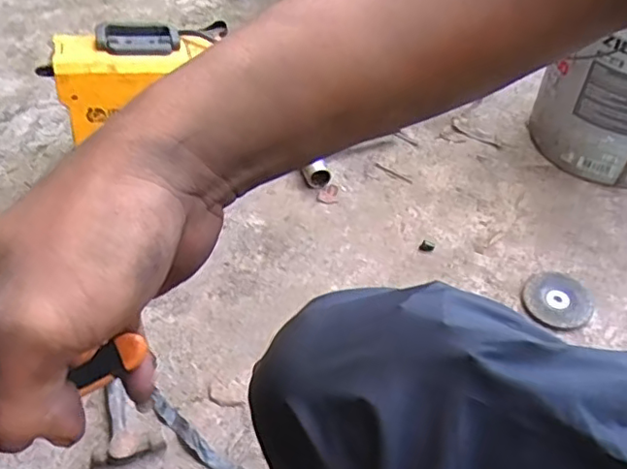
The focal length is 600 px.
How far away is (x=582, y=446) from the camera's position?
33.9 cm

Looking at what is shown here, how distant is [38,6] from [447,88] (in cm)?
143.9

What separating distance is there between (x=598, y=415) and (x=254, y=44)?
28.3 centimetres

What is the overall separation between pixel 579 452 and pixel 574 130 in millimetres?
780

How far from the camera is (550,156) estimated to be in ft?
3.553

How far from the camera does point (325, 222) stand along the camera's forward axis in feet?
3.244

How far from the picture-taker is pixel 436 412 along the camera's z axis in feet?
1.171

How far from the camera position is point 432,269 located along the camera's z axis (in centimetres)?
92.3

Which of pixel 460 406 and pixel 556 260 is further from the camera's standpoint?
pixel 556 260

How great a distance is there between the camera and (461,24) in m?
0.215

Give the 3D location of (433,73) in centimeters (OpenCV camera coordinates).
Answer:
(4.5, -6.1, 22.5)

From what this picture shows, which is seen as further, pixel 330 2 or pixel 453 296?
pixel 453 296

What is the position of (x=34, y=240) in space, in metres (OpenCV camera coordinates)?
(-0.080, 0.002, 0.172)

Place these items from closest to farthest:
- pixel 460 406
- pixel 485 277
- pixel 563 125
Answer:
pixel 460 406 → pixel 485 277 → pixel 563 125

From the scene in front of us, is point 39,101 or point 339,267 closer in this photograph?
point 339,267

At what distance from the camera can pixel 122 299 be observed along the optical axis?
0.566ft

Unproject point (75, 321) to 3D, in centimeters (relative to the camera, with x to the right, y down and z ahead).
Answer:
(-6.6, 2.4, 16.5)

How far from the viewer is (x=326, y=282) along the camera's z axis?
2.948 ft

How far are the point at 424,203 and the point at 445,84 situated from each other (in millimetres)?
804

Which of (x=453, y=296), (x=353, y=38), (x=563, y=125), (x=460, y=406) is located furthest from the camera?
(x=563, y=125)

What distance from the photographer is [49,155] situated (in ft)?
3.508

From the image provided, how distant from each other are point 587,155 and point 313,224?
0.481 m

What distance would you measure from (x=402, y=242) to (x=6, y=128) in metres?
0.769
